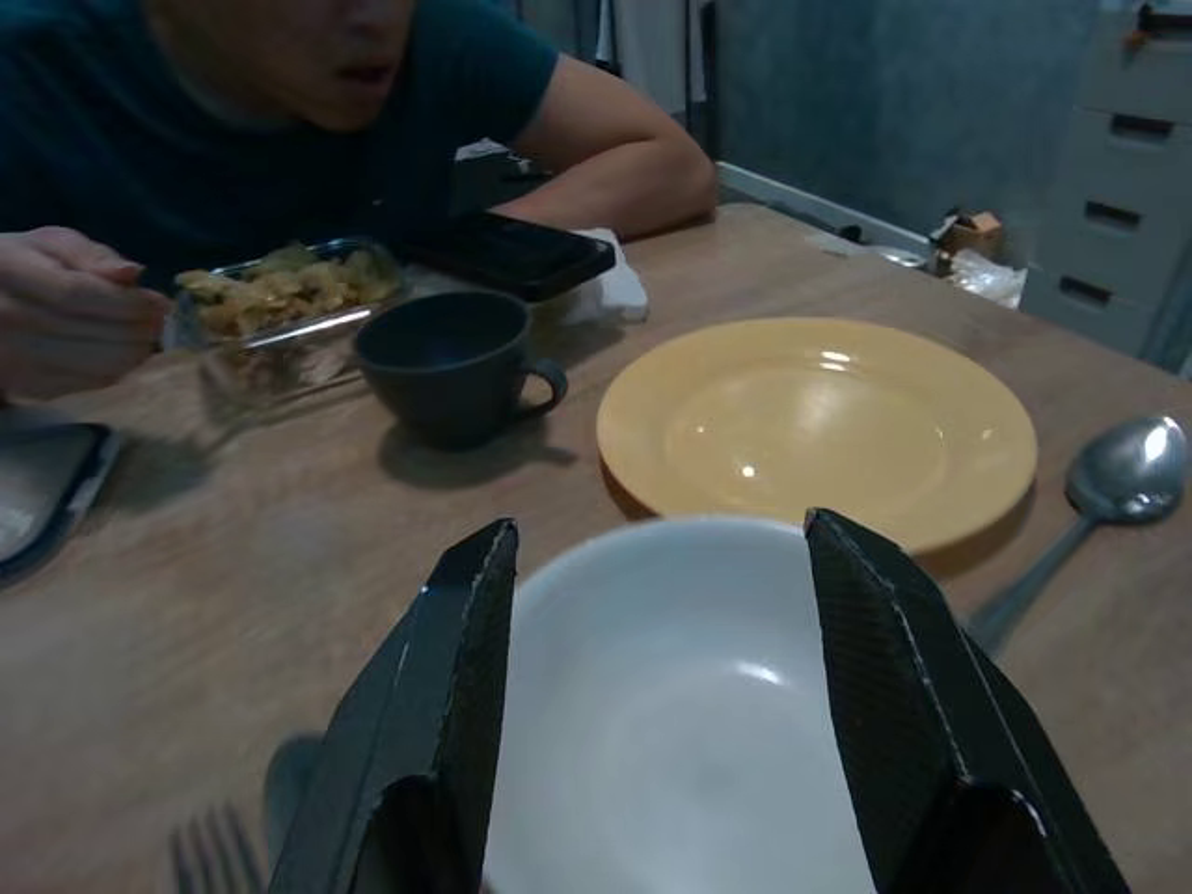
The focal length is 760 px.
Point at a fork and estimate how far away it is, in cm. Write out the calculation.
Pixel: (213, 857)
Edge pixels: (171, 863), (250, 847)
Size in the image = sqrt((250 - 171)^2 + (863 - 847)^2) = 81 px
True size: about 2.5 cm
Distance from the camera = focal length * true size / size in the image = 760 * 2.5 / 81 = 23.5 cm
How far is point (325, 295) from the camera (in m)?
0.514
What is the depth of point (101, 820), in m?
0.258
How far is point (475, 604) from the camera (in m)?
0.083
